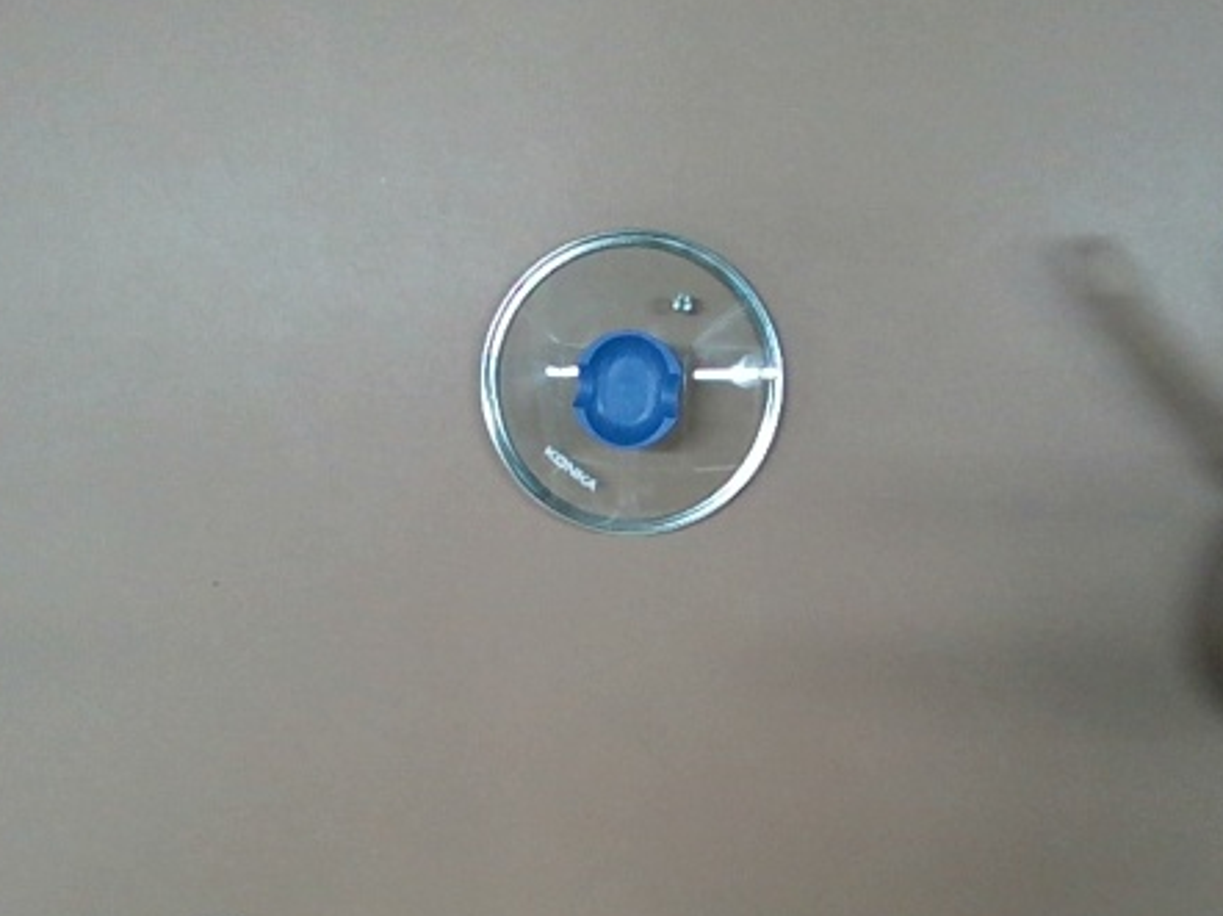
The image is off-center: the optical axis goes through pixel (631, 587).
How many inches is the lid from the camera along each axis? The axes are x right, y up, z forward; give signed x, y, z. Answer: [0.1, 4.1, 21.9]
